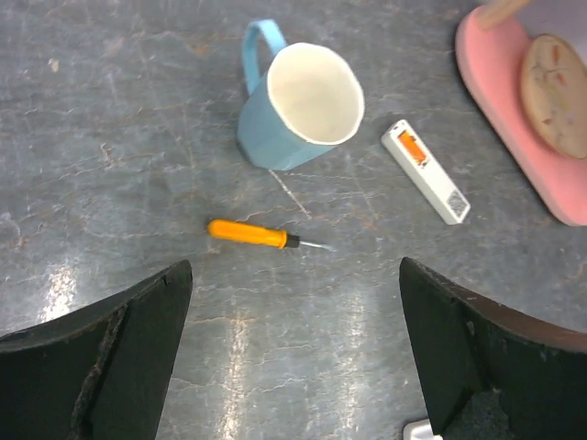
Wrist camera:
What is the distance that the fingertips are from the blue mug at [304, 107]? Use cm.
20.7 cm
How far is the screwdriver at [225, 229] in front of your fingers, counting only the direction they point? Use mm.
121 mm
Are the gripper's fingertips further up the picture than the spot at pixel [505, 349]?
yes
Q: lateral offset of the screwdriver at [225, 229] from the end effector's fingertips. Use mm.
left: 63 mm
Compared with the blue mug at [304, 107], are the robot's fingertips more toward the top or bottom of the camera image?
bottom
